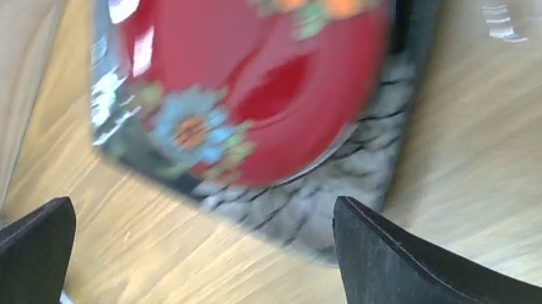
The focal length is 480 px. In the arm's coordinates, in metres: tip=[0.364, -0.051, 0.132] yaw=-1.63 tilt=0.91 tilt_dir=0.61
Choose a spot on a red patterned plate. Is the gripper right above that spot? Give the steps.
Red patterned plate: pixel (251, 3)
Spot straight below the gripper: (334, 155)
Offset right in the picture ≈ -0.045 m
Offset up in the picture ≈ 0.069 m
Picture right, in the arm's axes = (cos(yaw), sin(yaw)) = (cos(-1.63), sin(-1.63)) = (-0.059, -0.998)
Picture up, in the arm's axes = (-sin(yaw), cos(yaw)) = (0.998, -0.059)
Move = offset right * picture right + offset up * picture up = -0.045 * (-0.059, -0.998) + 0.069 * (0.998, -0.059) = (0.072, 0.041) m
Goal = tip + move = (0.364, -0.051) + (0.072, 0.041) = (0.436, -0.010) m
Distance to move = sqrt(0.072^2 + 0.041^2) = 0.083 m
Lined up (within 0.02 m)? 0.083 >= 0.02, so no
